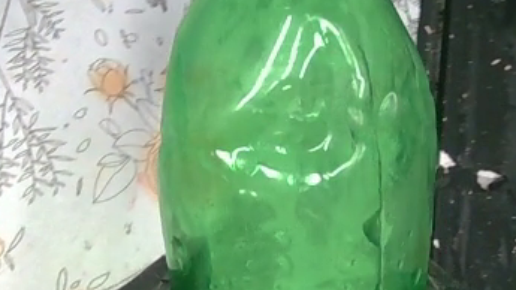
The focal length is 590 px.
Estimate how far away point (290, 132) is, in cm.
9.6
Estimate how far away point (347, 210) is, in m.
0.098
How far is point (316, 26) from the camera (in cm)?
9.7
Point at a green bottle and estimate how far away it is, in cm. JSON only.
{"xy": [299, 151], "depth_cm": 9.6}
